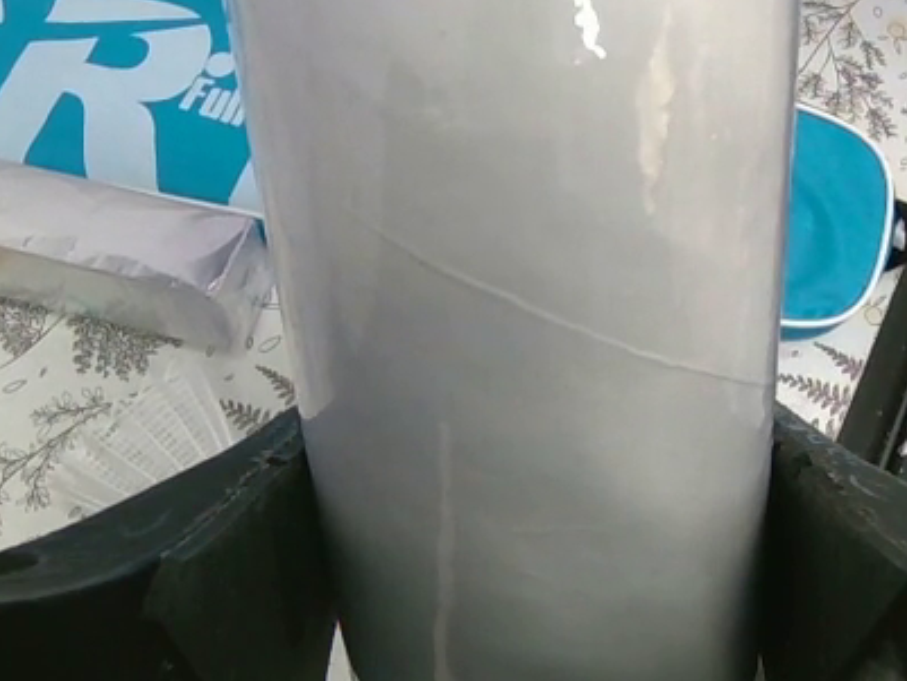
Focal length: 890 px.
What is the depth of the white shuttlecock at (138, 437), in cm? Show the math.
Real size ≈ 6.7 cm
Edges: (51, 483), (216, 398)
Size in the image = sqrt((216 - 51)^2 + (483 - 398)^2) = 186 px
Distance = focal length * real size / size in the image = 890 * 6.7 / 186 = 32.1 cm
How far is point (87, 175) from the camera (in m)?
0.361
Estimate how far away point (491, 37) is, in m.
0.070
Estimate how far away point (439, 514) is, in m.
0.089
